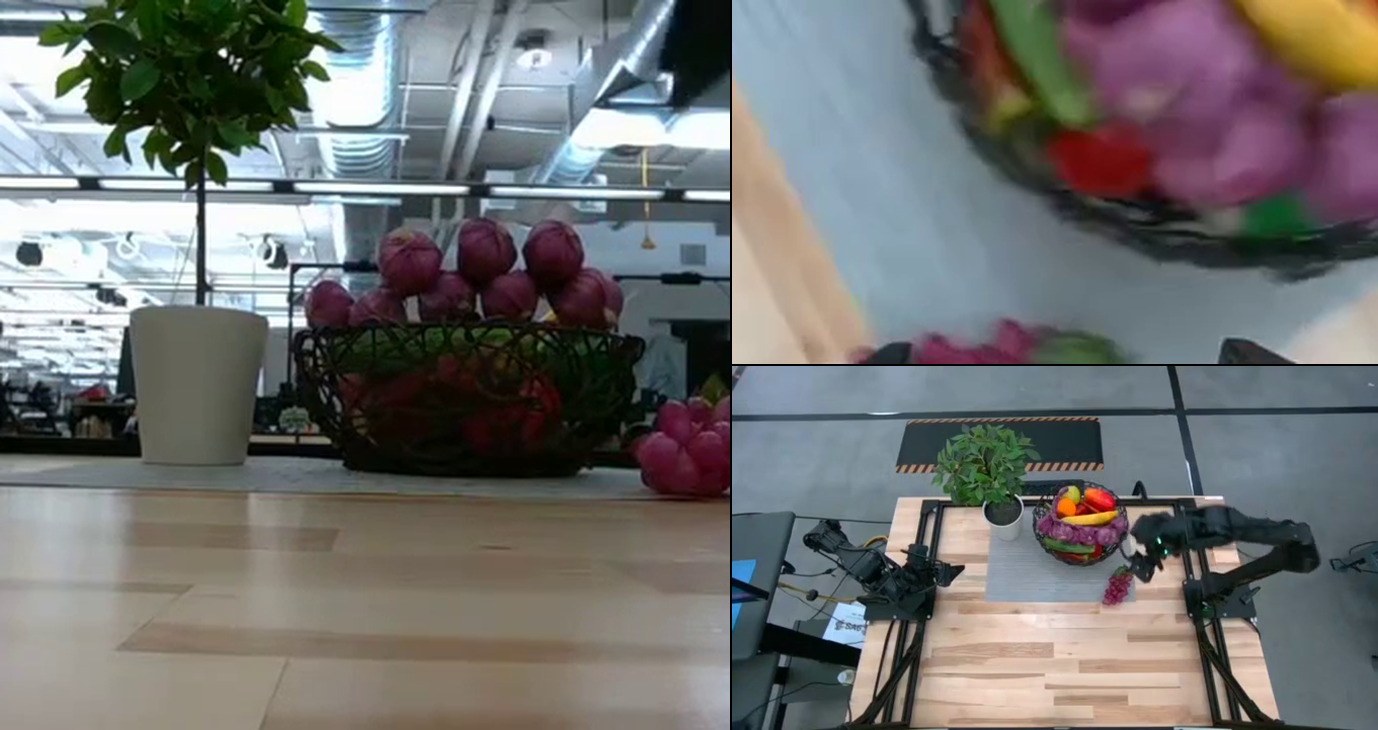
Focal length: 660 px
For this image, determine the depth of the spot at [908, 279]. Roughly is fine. 0.38 m
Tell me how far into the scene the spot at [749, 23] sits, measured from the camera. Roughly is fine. 0.43 m
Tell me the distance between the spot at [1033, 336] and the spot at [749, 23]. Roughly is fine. 0.28 m
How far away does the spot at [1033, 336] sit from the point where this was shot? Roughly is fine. 0.34 m
